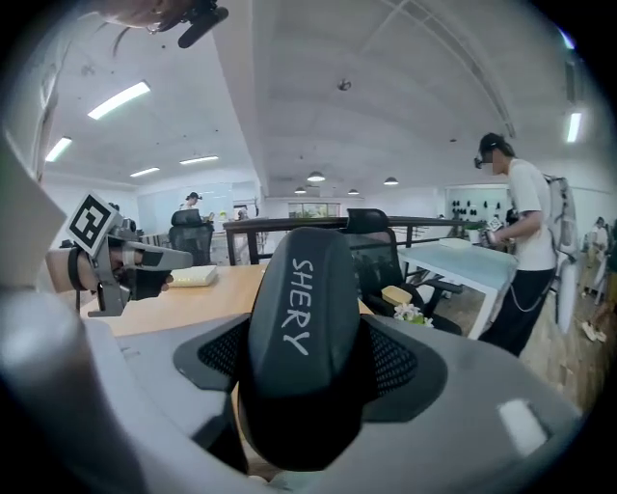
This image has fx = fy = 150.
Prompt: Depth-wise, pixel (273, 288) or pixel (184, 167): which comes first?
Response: pixel (273, 288)

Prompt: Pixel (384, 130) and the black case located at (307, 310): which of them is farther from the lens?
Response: pixel (384, 130)

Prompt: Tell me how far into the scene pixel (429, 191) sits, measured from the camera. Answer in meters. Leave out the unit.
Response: 4.44

